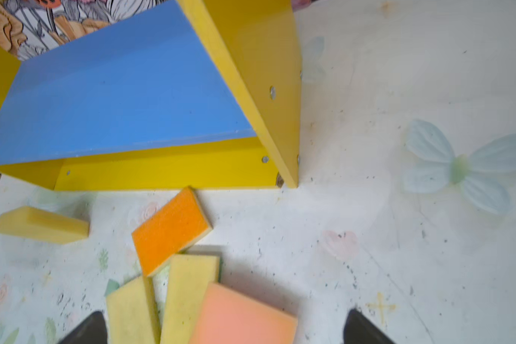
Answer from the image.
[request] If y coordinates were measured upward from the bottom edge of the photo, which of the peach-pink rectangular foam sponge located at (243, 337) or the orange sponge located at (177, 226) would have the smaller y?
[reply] the peach-pink rectangular foam sponge
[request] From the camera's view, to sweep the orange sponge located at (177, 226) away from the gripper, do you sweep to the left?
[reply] yes
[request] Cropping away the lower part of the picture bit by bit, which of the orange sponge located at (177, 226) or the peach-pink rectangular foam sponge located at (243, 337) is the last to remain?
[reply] the orange sponge
